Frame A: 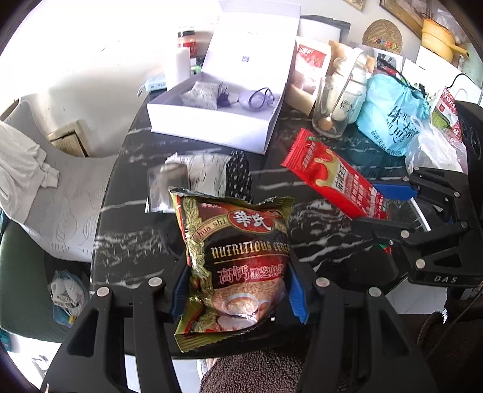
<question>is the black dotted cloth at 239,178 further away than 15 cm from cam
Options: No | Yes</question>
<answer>Yes</answer>
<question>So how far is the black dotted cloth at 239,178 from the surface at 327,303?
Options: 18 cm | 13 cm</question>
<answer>18 cm</answer>
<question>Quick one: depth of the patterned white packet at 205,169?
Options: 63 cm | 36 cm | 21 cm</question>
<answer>21 cm</answer>
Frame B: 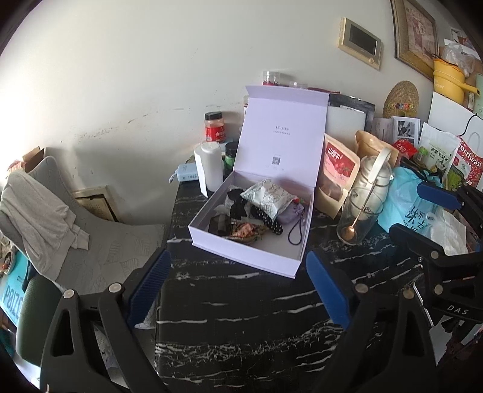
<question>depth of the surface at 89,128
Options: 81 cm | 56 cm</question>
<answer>56 cm</answer>
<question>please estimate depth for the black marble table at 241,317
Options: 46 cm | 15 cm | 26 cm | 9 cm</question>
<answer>26 cm</answer>
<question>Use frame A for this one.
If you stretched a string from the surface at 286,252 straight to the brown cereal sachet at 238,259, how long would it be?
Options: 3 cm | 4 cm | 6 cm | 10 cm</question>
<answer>3 cm</answer>
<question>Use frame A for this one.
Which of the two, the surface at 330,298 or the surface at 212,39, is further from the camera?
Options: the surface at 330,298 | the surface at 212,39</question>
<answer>the surface at 212,39</answer>
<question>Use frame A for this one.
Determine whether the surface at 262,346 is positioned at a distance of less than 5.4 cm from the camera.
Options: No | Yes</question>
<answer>No</answer>
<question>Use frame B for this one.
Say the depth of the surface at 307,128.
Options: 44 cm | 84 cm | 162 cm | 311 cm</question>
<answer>44 cm</answer>
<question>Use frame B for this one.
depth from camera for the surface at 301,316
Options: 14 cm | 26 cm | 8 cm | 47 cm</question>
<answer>26 cm</answer>
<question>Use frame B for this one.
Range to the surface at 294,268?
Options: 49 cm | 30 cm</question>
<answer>30 cm</answer>
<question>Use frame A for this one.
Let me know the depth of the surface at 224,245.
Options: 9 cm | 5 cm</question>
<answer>9 cm</answer>
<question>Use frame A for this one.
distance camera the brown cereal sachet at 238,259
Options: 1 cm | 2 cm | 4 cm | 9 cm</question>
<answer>9 cm</answer>
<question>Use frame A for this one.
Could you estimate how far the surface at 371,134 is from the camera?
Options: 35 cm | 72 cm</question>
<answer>35 cm</answer>
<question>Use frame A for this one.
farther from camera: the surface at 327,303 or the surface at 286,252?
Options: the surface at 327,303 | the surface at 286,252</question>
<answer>the surface at 286,252</answer>
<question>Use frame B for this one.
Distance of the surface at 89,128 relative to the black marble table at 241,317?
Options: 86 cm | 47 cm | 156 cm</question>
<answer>86 cm</answer>
